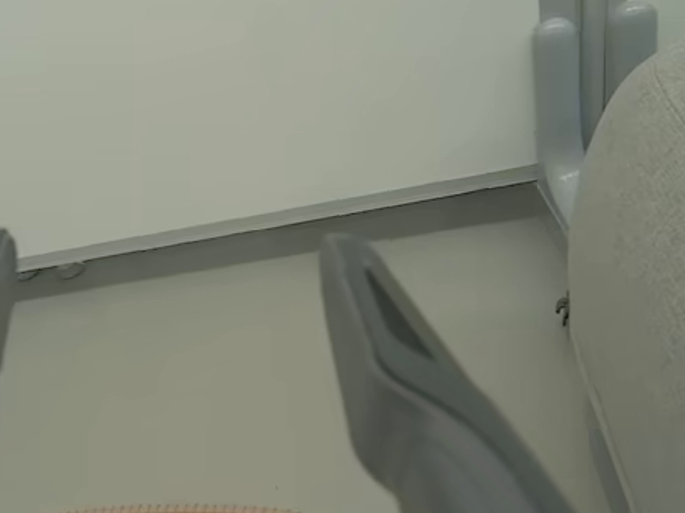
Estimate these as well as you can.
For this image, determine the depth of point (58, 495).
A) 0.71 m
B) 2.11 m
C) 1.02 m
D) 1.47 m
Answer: A) 0.71 m
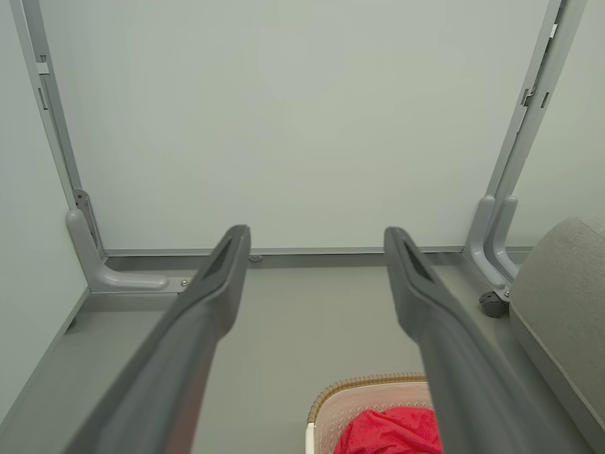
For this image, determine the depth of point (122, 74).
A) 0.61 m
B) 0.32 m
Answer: A) 0.61 m
